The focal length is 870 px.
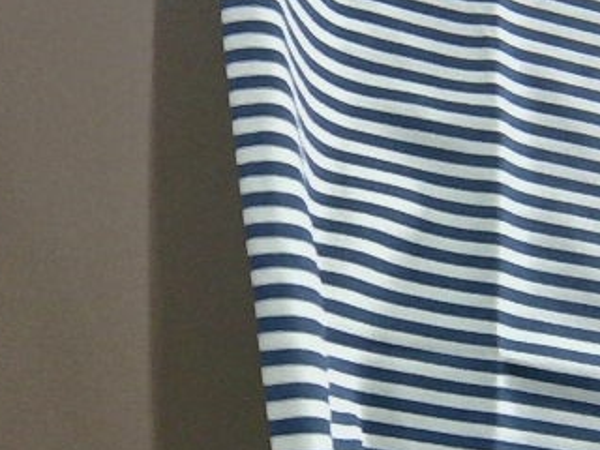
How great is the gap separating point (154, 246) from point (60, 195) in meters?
0.024

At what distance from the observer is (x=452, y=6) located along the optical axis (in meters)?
0.229

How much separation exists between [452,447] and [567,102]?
9.4cm

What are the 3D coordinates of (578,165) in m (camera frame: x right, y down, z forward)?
(0.072, -0.015, 0.228)

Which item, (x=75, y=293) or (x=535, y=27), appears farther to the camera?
(x=535, y=27)

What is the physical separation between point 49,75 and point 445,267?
4.09 inches

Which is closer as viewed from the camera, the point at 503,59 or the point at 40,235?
the point at 40,235

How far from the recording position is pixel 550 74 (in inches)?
9.12

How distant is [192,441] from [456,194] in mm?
88

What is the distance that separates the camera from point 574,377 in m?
0.216

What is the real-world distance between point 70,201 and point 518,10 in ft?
0.413

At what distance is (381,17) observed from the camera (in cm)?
22.3

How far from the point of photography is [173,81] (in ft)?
0.680

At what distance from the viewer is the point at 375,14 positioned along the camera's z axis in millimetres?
223

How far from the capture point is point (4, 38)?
0.200 m

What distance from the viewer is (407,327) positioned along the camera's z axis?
0.209 meters

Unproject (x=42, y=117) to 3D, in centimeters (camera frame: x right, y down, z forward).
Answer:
(-5.9, -2.5, 19.8)

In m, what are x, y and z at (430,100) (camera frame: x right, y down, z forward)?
(0.033, -0.031, 0.221)

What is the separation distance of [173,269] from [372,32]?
0.078m

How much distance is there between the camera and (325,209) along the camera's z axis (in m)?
0.209
